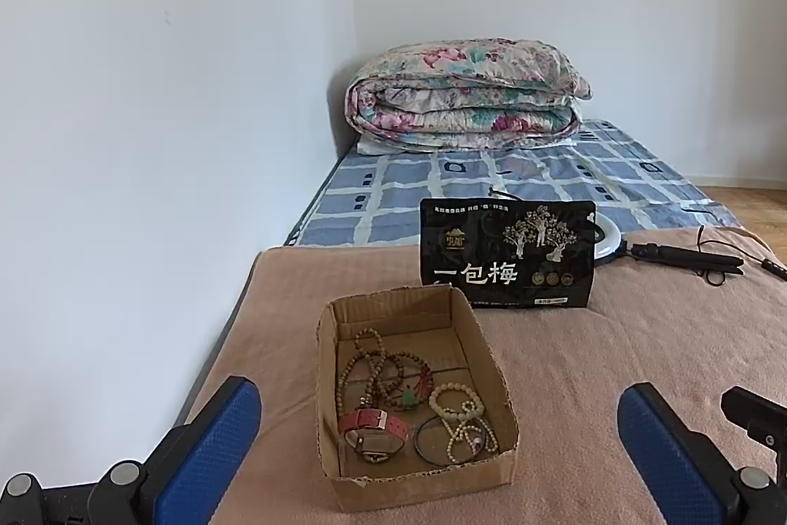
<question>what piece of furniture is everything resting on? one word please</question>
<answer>bed</answer>
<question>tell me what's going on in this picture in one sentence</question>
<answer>a robot gripper is facing a bed with a small cardboard box of bracelets and a watch on it, a black pouch behind the box, and a rolled-up floral quilt at the far end.</answer>
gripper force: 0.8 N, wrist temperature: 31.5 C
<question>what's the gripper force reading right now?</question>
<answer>the gripper force is 0.8 N.</answer>
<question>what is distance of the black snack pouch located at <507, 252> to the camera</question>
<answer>Around 574 millimeters.</answer>
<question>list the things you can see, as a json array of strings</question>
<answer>["cardboard box", "beaded bracelets", "watch with a red strap", "black pouch", "black tool-like item with a cord", "pinkish-tan blanket", "blue patterned sheet", "folded floral quilt"]</answer>
